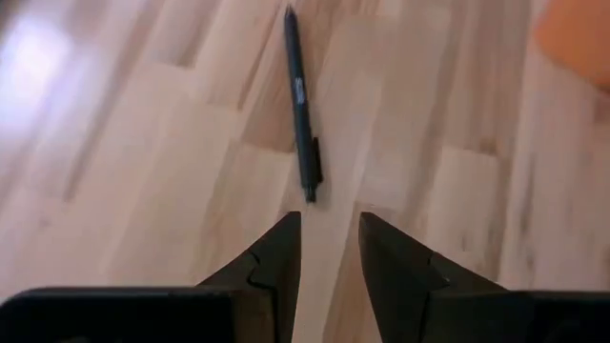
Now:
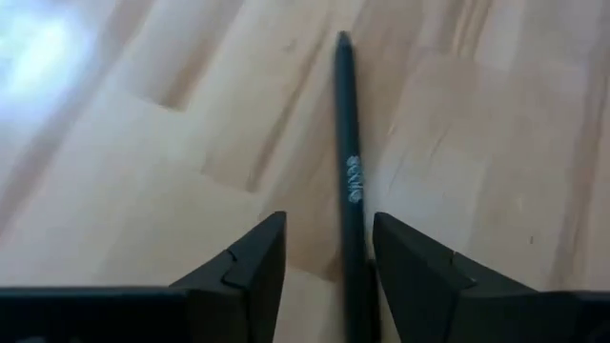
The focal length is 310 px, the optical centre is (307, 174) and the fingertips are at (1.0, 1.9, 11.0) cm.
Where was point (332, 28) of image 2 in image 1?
[282, 4]
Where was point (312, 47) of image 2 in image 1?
[270, 18]
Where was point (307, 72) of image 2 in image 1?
[268, 34]
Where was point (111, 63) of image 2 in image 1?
[143, 44]
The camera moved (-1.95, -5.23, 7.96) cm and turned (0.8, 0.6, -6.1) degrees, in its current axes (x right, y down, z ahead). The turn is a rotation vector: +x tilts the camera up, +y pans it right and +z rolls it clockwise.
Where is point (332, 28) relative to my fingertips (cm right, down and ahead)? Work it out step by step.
Match in image 1: (282, 4)
Lens distortion: small
Without the rotation = (282, 4) rotated by (-0.8, -0.6, 6.1) degrees = (297, 8)
Disparity in x = 297 - 332 = -35 px
Pixels from centre = 297 - 307 = -10 px
Depth = (focal length * move right - pixels from centre * move ahead) / disparity = (310 * (-1.95) - (-10) * 7.96) / (-35) = (-604.5 - (-79.6)) / (-35) = -524.9 / (-35) = 15.0 cm
Right of the camera = (x - centre x) * depth / focal length = (332 - 307) * 15.0 / 310 = 1.2 cm
Down from the camera = (y - centre y) * depth / focal length = (28 - 174) * 15.0 / 310 = -7.1 cm
From the fingertips = (right, down, depth) - fingertips = (1.2, -7.1, 15.0) - (1.0, 1.9, 11.0) = (0.2, -9.0, 4.0) cm
Between the fingers? no
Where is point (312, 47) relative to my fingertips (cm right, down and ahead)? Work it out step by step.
Match in image 1: (270, 18)
Lens distortion: small
Without the rotation = (270, 18) rotated by (-0.8, -0.6, 6.1) degrees = (283, 20)
Disparity in x = 283 - 312 = -29 px
Pixels from centre = 283 - 307 = -24 px
Depth = (focal length * move right - pixels from centre * move ahead) / disparity = (310 * (-1.95) - (-24) * 7.96) / (-29) = (-604.5 - (-191.04)) / (-29) = -413.46 / (-29) = 14.3 cm
Right of the camera = (x - centre x) * depth / focal length = (312 - 307) * 14.3 / 310 = 0.2 cm
Down from the camera = (y - centre y) * depth / focal length = (47 - 174) * 14.3 / 310 = -5.9 cm
From the fingertips = (right, down, depth) - fingertips = (0.2, -5.9, 14.3) - (1.0, 1.9, 11.0) = (-0.8, -7.8, 3.3) cm
Between the fingers? no
